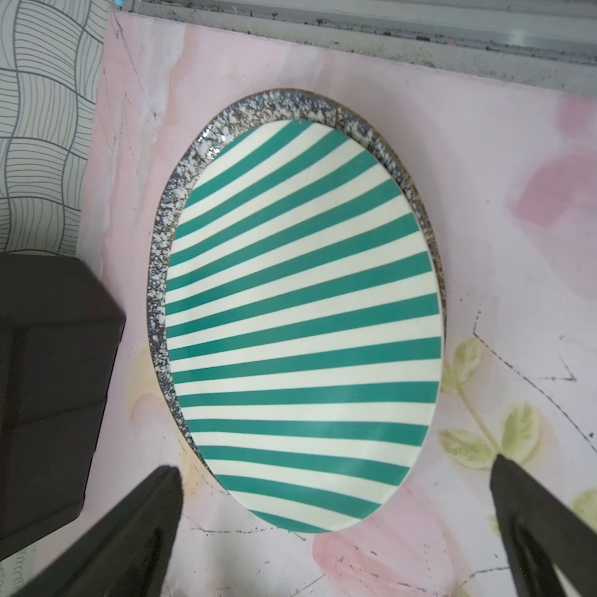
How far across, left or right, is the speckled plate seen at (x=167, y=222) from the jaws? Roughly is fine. left 0.15 metres
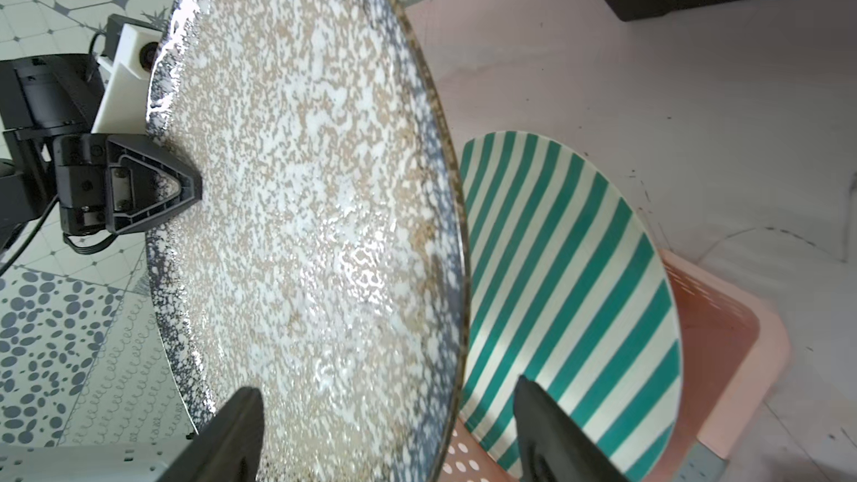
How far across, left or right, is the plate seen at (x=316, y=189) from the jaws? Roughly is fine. left 0.03 metres
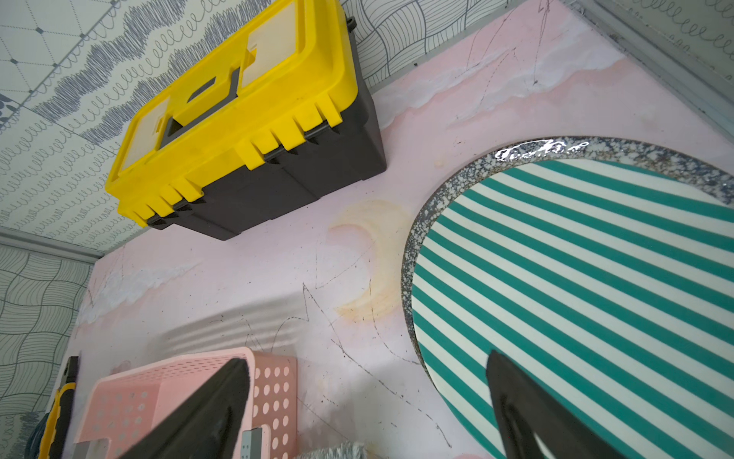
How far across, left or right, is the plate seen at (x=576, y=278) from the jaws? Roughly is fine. right 0.18 metres
